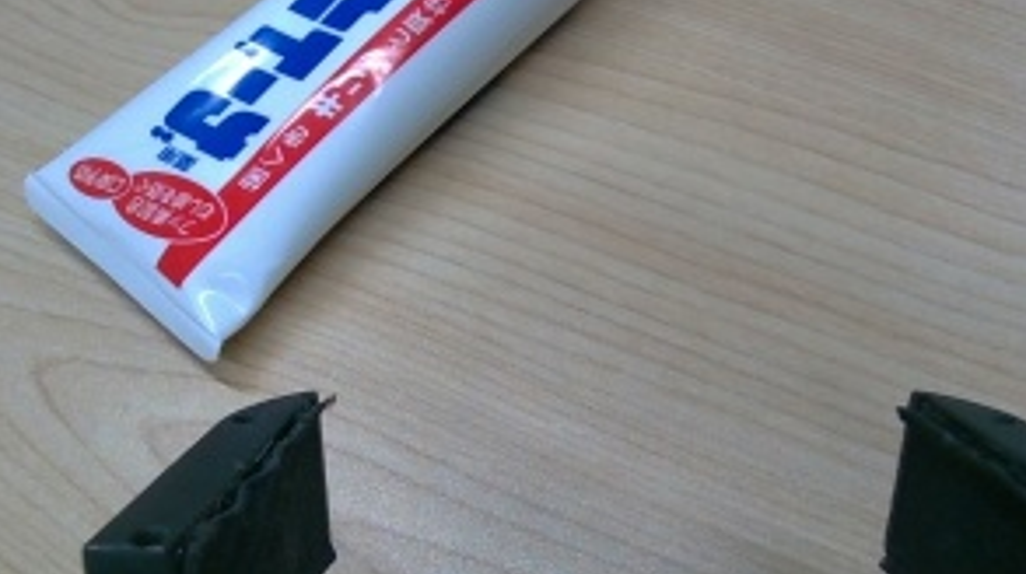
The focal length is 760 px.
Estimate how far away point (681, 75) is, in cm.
17.9
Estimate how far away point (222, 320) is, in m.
0.135
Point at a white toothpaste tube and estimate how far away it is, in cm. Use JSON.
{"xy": [309, 99], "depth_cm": 14.3}
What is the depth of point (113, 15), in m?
0.193
